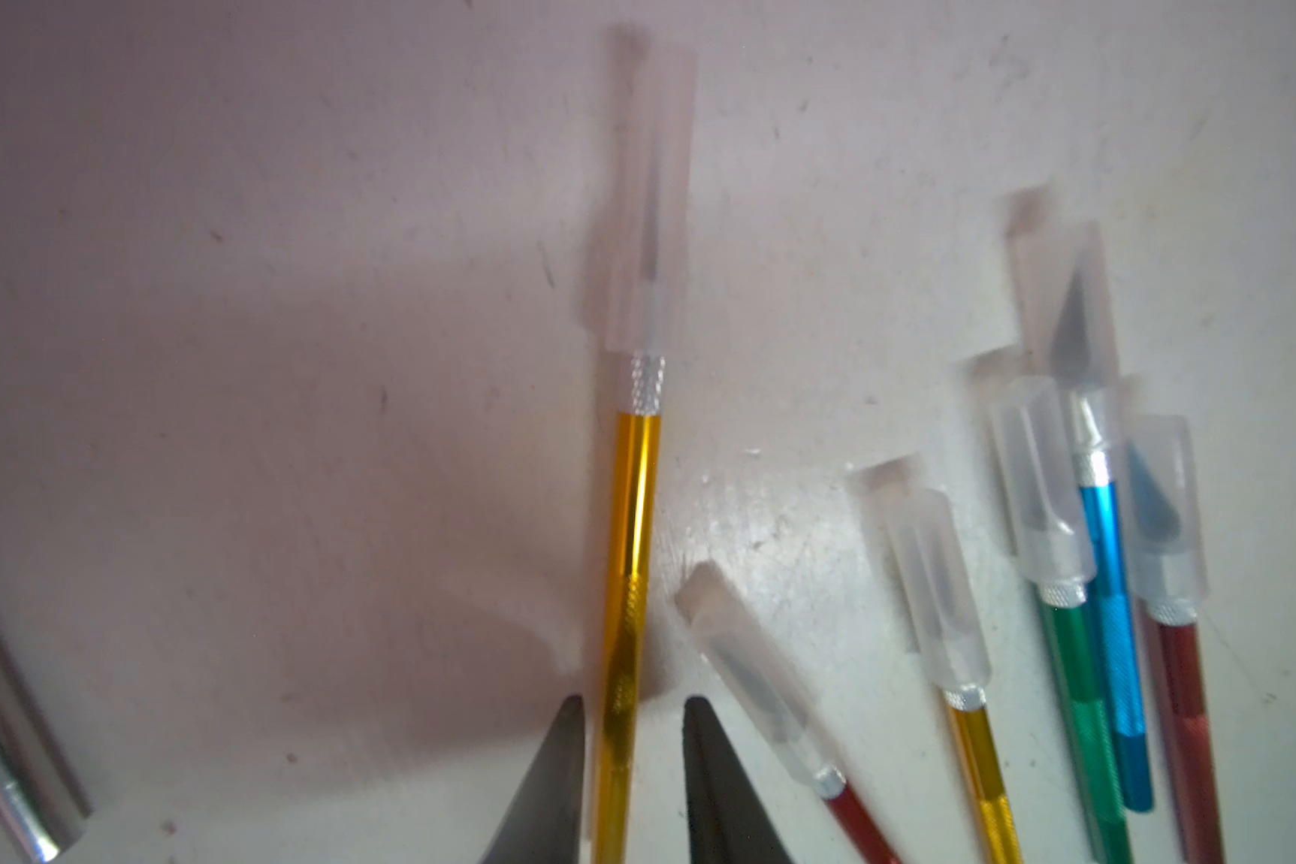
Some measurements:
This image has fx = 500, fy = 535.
From the look of it, the translucent protective cap at pixel (x=1044, y=496) is 10.0 cm from the camera.
The estimated depth of the whitish protective cap at pixel (x=1164, y=524) from the camera is 10.6 cm.
The span of the translucent protective cap at pixel (x=1044, y=496) along its longest direction is 4.3 cm.
The real-world distance between the whitish protective cap at pixel (x=1164, y=524) and the translucent protective cap at pixel (x=1044, y=496) is approximately 3.1 cm.
